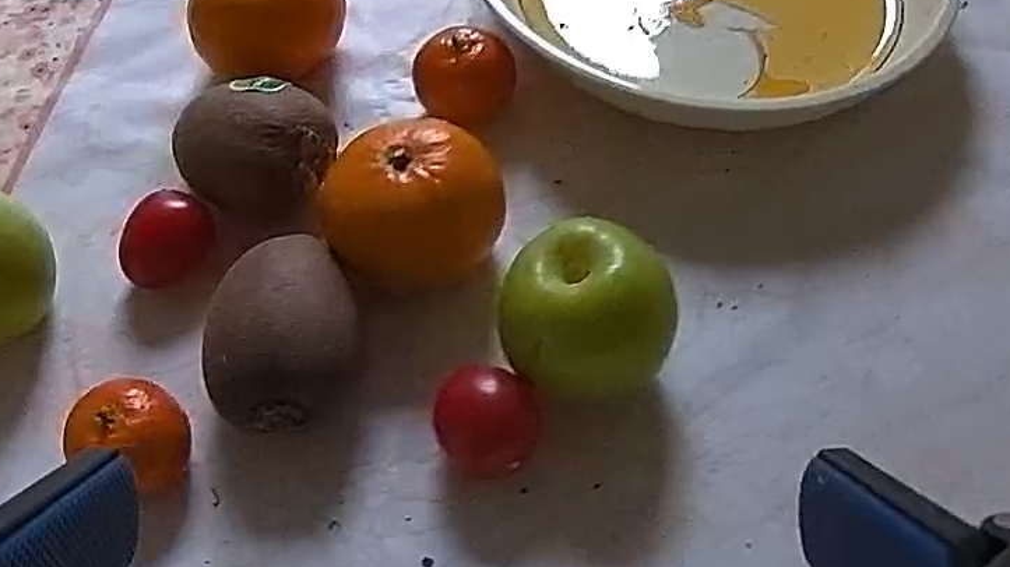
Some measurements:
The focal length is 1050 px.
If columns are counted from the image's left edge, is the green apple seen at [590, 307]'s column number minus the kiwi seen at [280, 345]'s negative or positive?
positive
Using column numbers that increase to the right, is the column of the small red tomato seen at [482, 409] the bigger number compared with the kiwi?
yes
